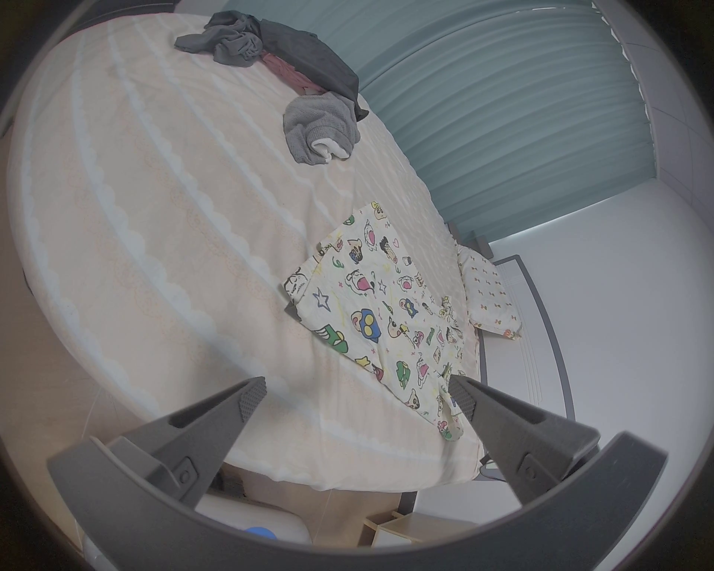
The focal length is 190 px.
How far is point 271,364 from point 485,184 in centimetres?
182.0

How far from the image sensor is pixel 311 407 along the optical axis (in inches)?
6.83

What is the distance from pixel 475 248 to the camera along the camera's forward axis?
1.482m

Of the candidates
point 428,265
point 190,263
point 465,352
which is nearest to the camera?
point 190,263

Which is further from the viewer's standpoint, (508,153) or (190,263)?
(508,153)

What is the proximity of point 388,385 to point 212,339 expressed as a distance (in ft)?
0.785

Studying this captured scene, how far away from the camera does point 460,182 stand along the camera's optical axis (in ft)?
4.358

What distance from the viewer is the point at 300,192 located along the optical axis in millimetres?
255

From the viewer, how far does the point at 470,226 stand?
1.599m

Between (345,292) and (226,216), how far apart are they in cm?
16.3

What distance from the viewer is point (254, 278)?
0.569ft

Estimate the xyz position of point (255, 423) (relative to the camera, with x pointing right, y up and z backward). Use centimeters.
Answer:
(-8.4, -11.7, -13.1)

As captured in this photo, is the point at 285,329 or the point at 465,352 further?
the point at 465,352

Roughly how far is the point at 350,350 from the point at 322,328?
47mm

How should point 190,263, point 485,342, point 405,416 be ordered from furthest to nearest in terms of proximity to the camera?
point 485,342 → point 405,416 → point 190,263

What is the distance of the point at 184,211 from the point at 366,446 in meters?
0.332

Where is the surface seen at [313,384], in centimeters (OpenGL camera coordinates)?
(-4.3, -10.3, -18.5)

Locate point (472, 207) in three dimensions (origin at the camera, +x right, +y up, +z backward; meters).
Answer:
(1.021, 0.680, -1.459)

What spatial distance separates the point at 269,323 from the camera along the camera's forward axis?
0.172m

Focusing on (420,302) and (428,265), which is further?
(428,265)

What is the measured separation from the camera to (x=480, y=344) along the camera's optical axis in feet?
3.387

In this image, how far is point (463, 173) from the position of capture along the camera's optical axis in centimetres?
127.0

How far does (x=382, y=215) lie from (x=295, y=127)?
0.247 meters
